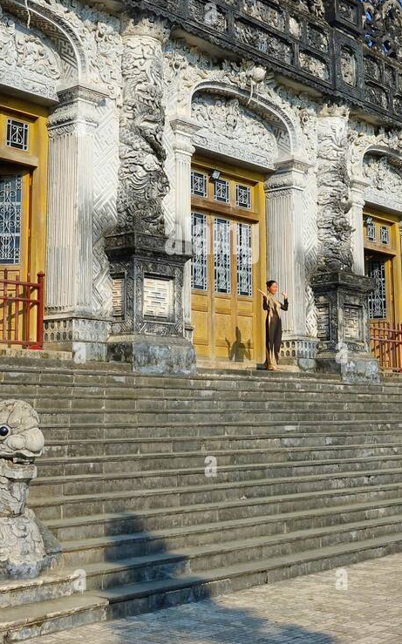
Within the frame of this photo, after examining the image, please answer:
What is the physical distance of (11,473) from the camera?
5.82m

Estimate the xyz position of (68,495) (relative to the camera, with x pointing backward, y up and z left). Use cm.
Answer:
(-711, -129, 98)

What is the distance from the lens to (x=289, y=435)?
10153 mm

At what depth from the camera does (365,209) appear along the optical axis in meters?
18.0

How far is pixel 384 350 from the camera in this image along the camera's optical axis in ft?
60.0

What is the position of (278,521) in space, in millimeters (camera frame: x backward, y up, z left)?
(-7793, -1627, -634)

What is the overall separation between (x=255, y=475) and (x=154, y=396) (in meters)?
1.68

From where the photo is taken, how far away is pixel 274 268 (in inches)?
611

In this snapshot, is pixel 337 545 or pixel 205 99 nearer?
pixel 337 545

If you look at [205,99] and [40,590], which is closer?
[40,590]

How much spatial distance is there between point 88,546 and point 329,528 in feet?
8.64

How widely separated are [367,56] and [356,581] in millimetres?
12146

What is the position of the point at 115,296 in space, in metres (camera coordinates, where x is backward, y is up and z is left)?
(-11.96, 0.32, 1.08)

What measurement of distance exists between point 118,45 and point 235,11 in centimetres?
246

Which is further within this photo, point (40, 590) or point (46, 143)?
point (46, 143)

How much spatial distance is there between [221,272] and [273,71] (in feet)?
10.7

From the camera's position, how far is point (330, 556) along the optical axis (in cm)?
751

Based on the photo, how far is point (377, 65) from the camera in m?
17.2

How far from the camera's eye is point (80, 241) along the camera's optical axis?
1180cm

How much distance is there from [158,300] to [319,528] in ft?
15.2

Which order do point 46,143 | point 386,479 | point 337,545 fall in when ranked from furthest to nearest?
point 46,143
point 386,479
point 337,545

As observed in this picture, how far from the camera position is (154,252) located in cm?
1192

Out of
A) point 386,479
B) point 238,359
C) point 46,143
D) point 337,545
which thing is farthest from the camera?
point 238,359
